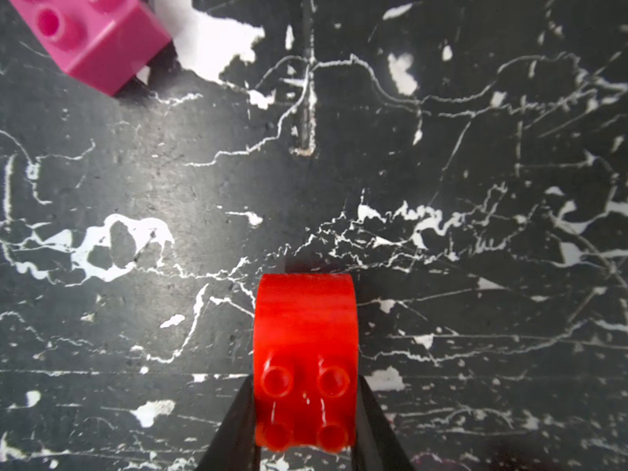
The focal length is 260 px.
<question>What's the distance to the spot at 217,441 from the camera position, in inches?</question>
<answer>approx. 2.4 in</answer>
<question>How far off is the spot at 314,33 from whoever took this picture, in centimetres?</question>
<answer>approx. 9.6 cm</answer>
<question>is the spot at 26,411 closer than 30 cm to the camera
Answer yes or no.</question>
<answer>yes</answer>
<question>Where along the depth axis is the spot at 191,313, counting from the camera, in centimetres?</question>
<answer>approx. 10.8 cm</answer>
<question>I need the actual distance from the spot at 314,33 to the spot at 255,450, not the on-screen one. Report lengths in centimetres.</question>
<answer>approx. 12.0 cm</answer>
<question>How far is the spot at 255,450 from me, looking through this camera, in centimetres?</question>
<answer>approx. 6.0 cm</answer>
